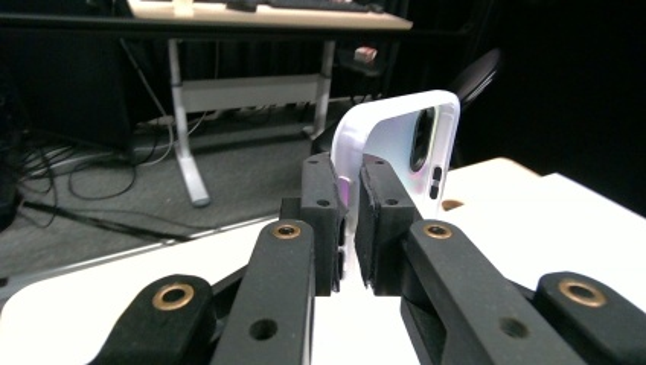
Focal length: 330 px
Seen from the camera, the spot at (488,102) lies at a depth of 1.31 metres.
As for the spot at (549,81) and the spot at (83,219), the farther away is the spot at (83,219).
A string stretched from the spot at (515,234) to the spot at (195,199) would measure 1.23 metres.
The camera is separated from the spot at (515,234) by 0.44 metres.
The depth of the spot at (37,75) is 1.30 metres.
The spot at (95,88) is at a depth of 1.40 metres.
Seen from the camera, the spot at (195,199) lies at a depth of 1.39 metres.
